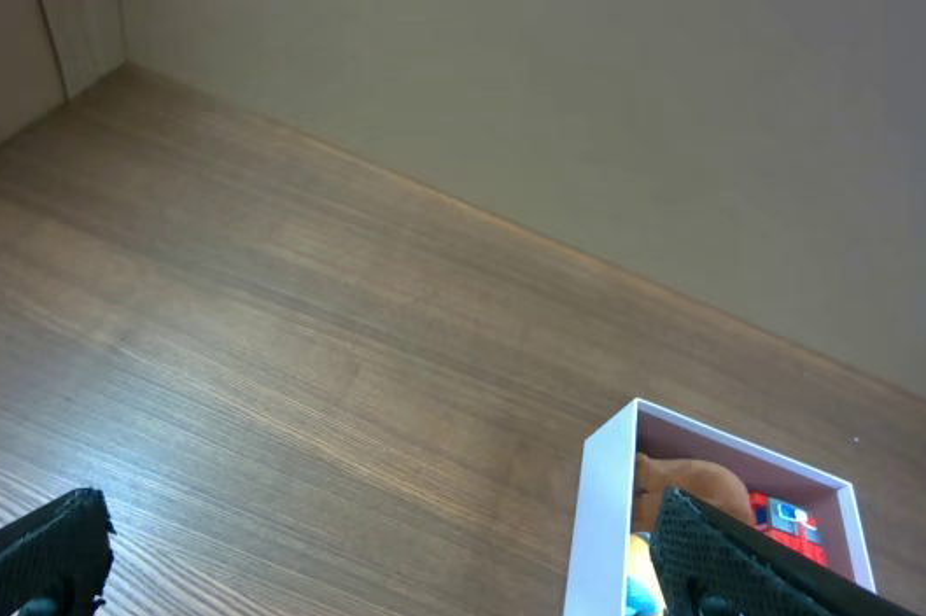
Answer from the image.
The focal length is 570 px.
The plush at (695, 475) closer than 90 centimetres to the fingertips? Yes
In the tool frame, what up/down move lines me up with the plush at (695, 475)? 24.0 centimetres down
